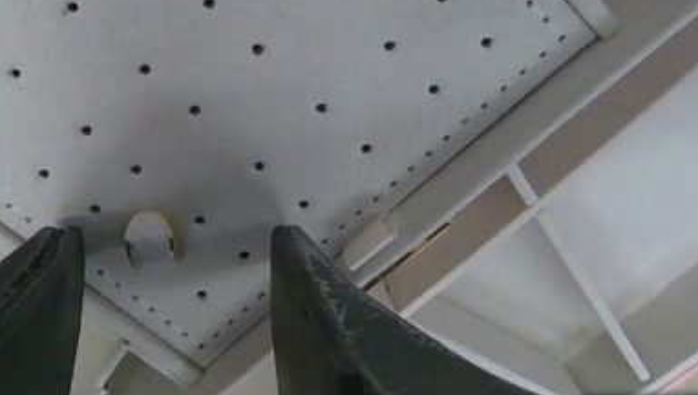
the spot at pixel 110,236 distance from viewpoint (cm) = 14.8
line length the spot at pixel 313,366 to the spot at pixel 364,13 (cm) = 6.5
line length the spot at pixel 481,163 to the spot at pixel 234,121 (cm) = 4.5
